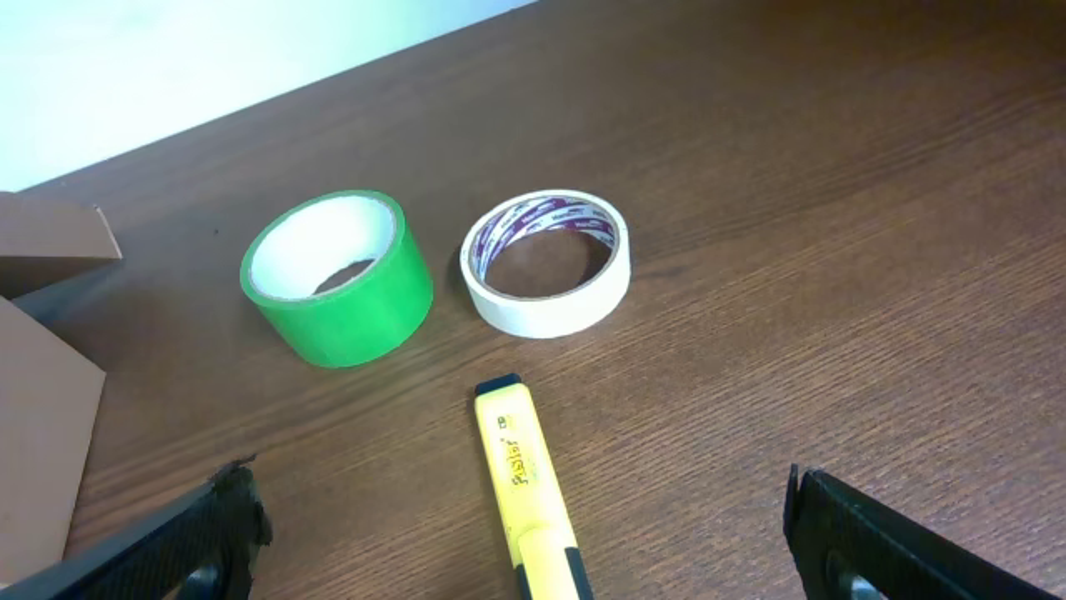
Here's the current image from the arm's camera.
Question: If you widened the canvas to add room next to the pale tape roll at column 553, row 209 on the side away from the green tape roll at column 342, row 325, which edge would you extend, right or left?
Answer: Right.

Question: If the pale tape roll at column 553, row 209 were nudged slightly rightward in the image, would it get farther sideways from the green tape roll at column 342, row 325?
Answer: Yes.

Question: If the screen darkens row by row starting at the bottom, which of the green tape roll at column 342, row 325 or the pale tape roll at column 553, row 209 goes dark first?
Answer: The green tape roll.

